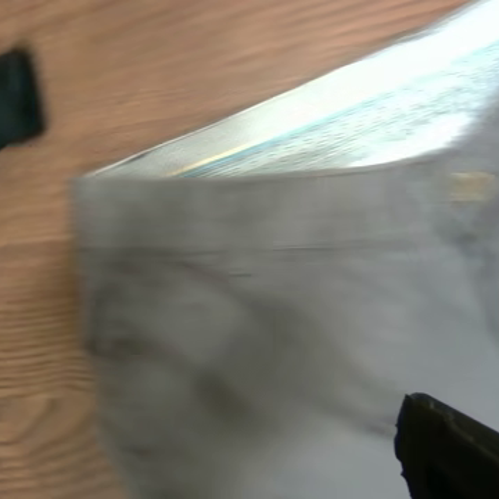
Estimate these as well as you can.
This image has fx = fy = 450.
**Measure the sideways offset of the grey cloth at (305, 295) from the jaws.
Options: right: 65mm | left: 65mm**
right: 65mm

**What forward advance puts the fingertips level with the grey cloth at (305, 295)?
Options: 462mm | 252mm | 847mm | 138mm**
138mm

